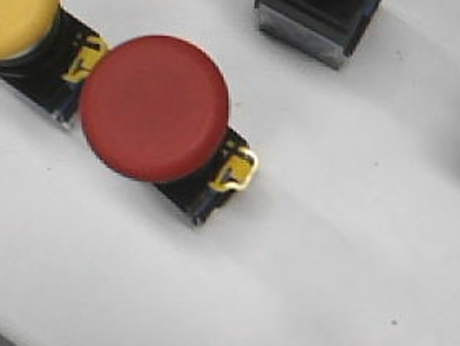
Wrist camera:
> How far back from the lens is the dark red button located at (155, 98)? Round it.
Roughly 20 centimeters.
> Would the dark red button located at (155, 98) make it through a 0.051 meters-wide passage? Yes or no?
yes
